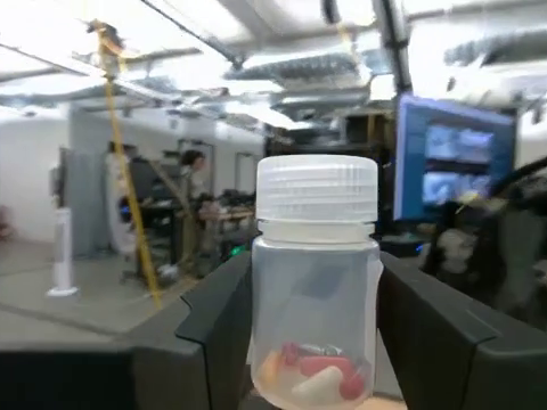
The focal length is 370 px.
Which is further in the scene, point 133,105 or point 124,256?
point 133,105

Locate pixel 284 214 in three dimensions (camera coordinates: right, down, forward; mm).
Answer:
(3, 2, 94)

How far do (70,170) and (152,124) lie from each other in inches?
53.95

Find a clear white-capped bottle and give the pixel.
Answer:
[316,294]

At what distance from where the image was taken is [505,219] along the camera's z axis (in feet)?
0.678

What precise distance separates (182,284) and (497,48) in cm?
400.9

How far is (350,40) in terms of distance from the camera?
158.17 inches

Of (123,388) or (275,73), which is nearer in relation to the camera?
(123,388)

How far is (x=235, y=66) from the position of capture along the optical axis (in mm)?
4510

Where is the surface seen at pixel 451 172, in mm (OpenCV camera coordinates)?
(616, -112, 1268)

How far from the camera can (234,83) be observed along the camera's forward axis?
497.7 centimetres

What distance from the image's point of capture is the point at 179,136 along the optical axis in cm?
562.7

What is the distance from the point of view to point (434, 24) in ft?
11.112

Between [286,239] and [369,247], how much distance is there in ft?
0.072

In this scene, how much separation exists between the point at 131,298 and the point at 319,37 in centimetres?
345.0

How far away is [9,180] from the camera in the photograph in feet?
16.635

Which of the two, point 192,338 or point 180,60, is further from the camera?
point 180,60

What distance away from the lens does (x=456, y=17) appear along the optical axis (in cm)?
333.1
